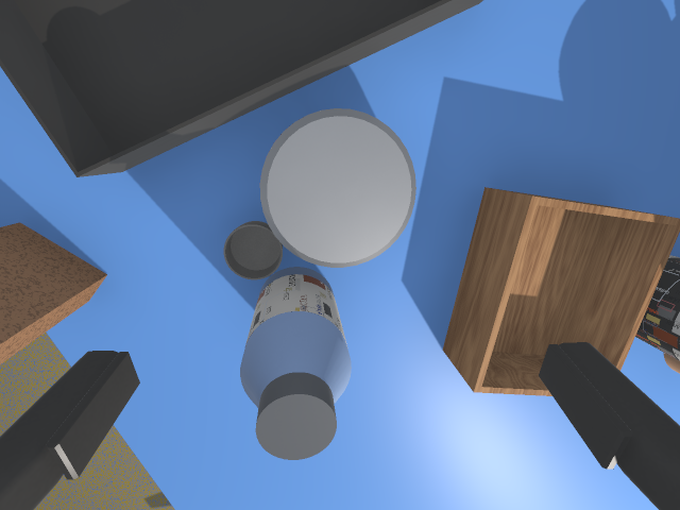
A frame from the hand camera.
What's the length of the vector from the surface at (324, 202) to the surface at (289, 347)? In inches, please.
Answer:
3.1 inches
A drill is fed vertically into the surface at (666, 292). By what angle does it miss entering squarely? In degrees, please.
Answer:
90 degrees
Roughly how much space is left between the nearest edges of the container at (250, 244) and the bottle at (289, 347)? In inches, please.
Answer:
0.2 inches
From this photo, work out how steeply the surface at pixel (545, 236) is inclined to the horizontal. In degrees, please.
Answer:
0 degrees
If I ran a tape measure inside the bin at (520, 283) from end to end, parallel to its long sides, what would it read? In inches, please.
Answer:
4.5 inches
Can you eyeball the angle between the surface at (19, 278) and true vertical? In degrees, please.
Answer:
0 degrees
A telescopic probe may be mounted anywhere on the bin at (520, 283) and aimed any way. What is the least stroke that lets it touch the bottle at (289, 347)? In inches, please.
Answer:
3.4 inches
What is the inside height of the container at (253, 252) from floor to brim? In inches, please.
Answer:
0.5 inches
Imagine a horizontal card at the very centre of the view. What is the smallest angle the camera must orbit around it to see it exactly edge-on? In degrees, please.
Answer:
72 degrees
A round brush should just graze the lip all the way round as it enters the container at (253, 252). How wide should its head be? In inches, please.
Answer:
1.3 inches
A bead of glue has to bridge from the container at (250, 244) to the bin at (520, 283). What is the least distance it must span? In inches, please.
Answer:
5.0 inches
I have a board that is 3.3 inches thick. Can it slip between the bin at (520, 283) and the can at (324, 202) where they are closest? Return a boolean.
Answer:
False
